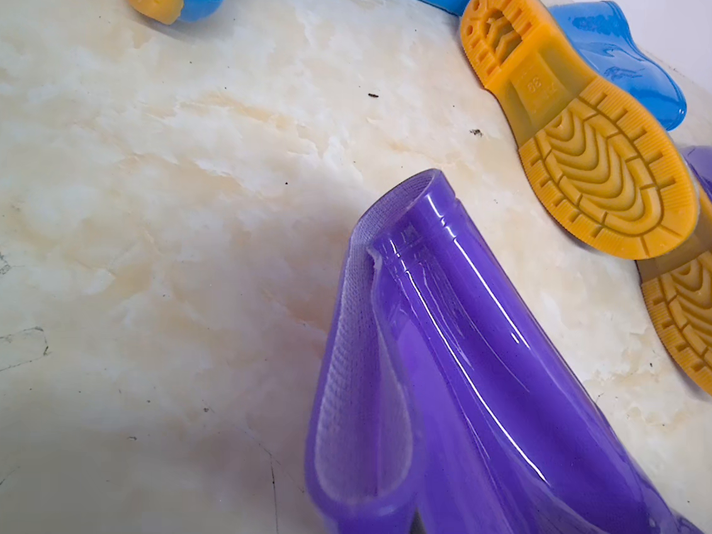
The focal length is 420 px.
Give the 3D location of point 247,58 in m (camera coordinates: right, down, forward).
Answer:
(-0.067, -0.120, 0.263)

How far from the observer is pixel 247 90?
254 mm

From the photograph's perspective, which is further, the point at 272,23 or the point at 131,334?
the point at 272,23

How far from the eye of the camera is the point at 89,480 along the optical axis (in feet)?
0.501

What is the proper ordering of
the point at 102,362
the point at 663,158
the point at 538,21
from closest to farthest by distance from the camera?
the point at 102,362 → the point at 663,158 → the point at 538,21

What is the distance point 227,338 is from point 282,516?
0.242 ft

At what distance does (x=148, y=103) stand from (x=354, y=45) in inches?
6.21

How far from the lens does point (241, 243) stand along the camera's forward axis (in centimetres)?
21.3

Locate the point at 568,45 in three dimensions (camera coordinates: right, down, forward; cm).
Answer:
(15.8, -15.4, 31.1)

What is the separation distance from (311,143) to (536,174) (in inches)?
7.20

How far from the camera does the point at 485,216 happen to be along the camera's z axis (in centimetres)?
30.0

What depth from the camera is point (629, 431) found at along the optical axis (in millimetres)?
273

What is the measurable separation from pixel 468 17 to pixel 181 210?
0.951 ft

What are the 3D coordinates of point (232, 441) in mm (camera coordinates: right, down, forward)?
(-51, 68, 176)

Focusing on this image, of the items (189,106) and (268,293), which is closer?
(268,293)

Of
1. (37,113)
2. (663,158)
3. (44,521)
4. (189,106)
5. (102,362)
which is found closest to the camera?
(44,521)

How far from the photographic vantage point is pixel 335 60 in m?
0.298

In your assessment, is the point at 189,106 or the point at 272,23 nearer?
the point at 189,106

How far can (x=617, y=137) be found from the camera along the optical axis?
28.3 centimetres

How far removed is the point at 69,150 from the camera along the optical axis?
0.196 m

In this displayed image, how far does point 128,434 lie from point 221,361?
43 mm

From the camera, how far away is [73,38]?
0.220 m

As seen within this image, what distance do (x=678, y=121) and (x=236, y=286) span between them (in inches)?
20.43
